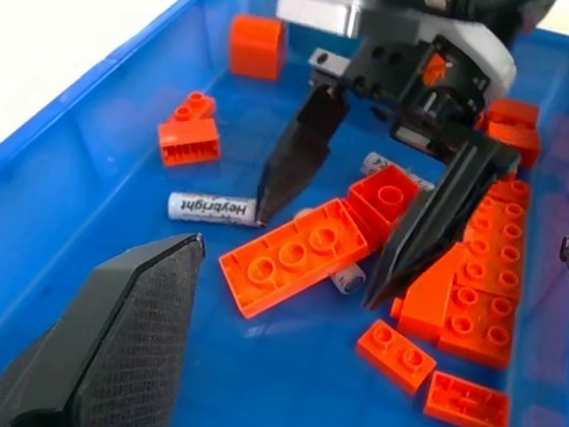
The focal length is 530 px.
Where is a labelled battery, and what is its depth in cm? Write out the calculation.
Pixel: (210, 208)
Edges: (167, 205), (254, 212)
Size in the image = √((254 - 167)² + (212 - 205)²) = 87 px
True size ≈ 4.2 cm
Distance = focal length × true size / size in the image = 530 × 4.2 / 87 = 25.6 cm
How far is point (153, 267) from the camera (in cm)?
8.0
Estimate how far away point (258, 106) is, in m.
0.326
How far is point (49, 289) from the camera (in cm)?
23.0
